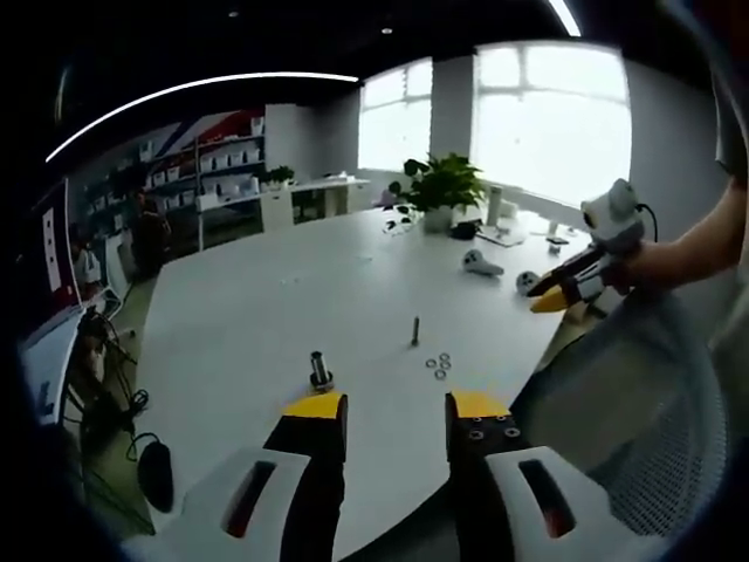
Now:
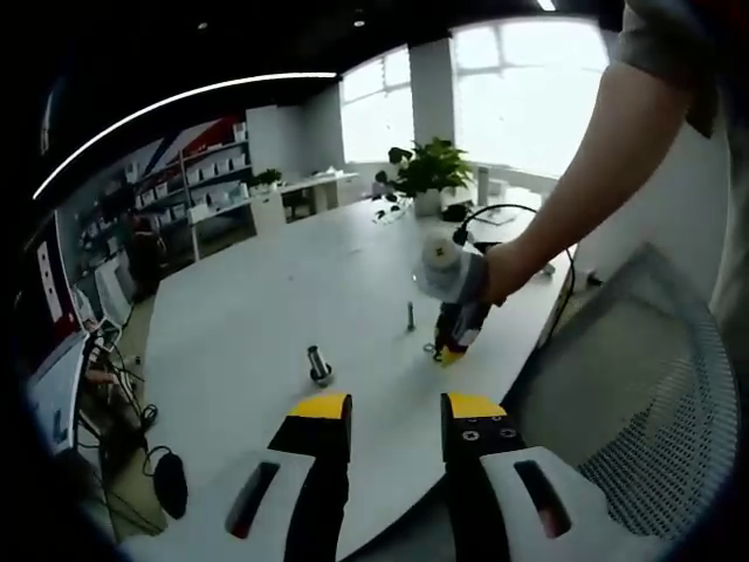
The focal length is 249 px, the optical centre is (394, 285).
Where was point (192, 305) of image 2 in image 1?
[194, 293]
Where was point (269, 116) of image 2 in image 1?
[288, 114]
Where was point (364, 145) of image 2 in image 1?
[379, 153]
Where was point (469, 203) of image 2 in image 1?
[479, 222]
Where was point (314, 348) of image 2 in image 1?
[318, 354]
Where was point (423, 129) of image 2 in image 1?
[439, 143]
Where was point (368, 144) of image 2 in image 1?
[382, 152]
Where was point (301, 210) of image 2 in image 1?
[309, 211]
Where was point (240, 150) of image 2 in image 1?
[255, 144]
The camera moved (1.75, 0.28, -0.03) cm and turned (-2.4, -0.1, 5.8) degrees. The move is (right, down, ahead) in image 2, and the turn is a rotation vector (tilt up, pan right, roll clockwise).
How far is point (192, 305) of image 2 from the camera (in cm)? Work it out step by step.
Same point in image 1: (194, 293)
Lens distortion: too large to triangulate
Estimated depth ≈ 56.5 cm
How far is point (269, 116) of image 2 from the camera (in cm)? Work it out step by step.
Same point in image 1: (288, 114)
Lens distortion: too large to triangulate
Estimated depth ≈ 402.8 cm
